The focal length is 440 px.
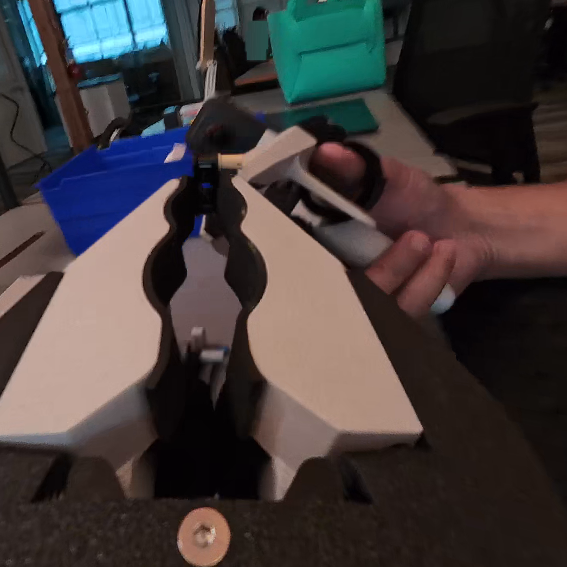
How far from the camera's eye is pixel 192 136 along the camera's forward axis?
0.29 meters

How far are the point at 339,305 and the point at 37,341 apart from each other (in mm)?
58

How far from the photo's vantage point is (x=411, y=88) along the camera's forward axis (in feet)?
4.40

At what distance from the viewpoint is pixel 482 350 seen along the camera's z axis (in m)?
0.28

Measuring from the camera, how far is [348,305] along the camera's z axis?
3.62 inches

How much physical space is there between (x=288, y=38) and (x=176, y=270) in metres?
1.29

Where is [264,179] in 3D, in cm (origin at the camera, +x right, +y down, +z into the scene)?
(-0.9, -4.1, 16.7)

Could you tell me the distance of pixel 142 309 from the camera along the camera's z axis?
8.4 centimetres

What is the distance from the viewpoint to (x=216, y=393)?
29.4 centimetres

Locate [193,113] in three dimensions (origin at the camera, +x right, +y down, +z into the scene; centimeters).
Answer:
(-32.7, -61.2, 146.7)

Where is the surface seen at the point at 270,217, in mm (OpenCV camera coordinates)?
(-4, -18, 114)

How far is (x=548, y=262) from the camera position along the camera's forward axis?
1.029ft

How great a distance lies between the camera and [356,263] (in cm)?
25.1

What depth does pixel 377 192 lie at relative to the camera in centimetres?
22.6
